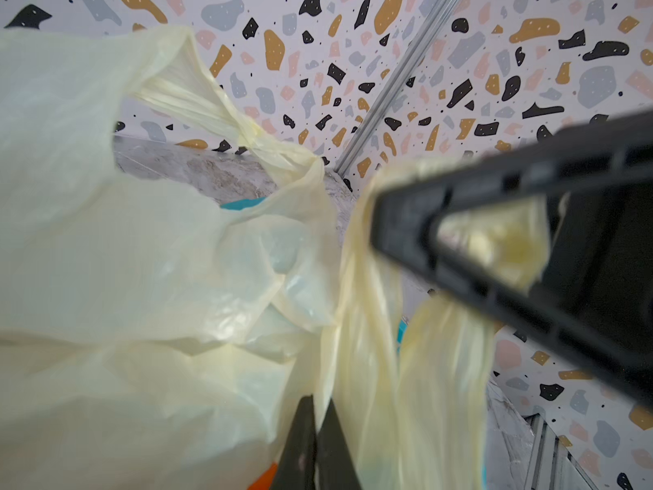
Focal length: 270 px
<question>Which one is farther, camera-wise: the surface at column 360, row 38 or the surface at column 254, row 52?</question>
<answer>the surface at column 360, row 38</answer>
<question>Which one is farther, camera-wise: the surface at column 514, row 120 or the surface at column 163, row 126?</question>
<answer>the surface at column 514, row 120</answer>
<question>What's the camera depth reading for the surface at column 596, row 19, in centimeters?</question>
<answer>50.6 cm</answer>
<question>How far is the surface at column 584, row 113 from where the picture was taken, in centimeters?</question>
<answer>52.5 cm</answer>
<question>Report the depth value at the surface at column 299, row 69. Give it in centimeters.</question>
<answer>55.1 cm</answer>
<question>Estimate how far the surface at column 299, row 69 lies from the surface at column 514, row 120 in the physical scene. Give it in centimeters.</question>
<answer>44.9 cm</answer>
